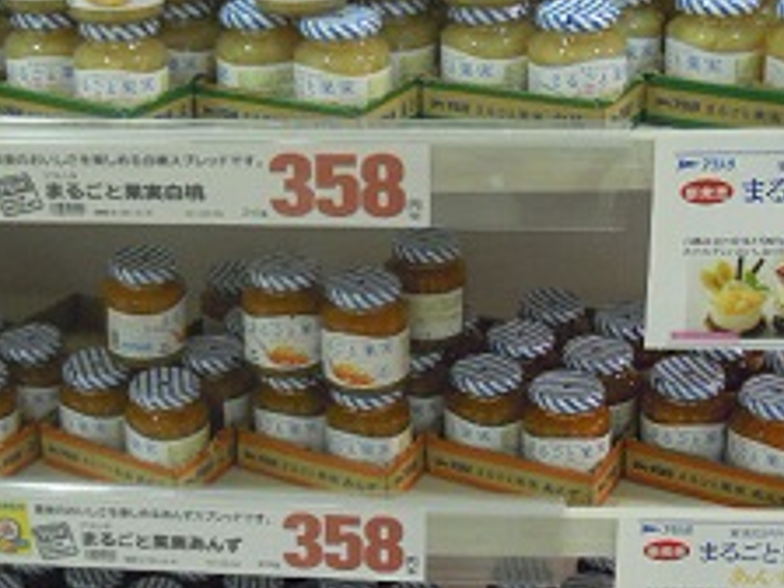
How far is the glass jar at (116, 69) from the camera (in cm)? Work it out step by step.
Edges: (72, 66), (170, 66)
Real span ≈ 7.6 cm
Apparent span = 170 - 72 = 98 px
Focal length ≈ 1450 px
Depth = focal length × real span / apparent span = 1450 × 7.6 / 98 = 112.4 cm
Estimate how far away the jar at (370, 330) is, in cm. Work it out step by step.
Edges: (364, 267), (364, 394)
Real span ≈ 10.8 cm
Apparent span = 394 - 267 = 127 px
Depth = focal length × real span / apparent span = 1450 × 10.8 / 127 = 123.3 cm
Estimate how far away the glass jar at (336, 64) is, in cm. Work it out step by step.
Edges: (347, 4), (346, 112)
Real span ≈ 8.2 cm
Apparent span = √((347 - 346)² + (112 - 4)²) = 108 px
Depth = focal length × real span / apparent span = 1450 × 8.2 / 108 = 110.1 cm
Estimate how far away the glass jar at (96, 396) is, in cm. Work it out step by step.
Edges: (94, 345), (94, 443)
Real span ≈ 9.0 cm
Apparent span = 443 - 345 = 98 px
Depth = focal length × real span / apparent span = 1450 × 9.0 / 98 = 133.2 cm
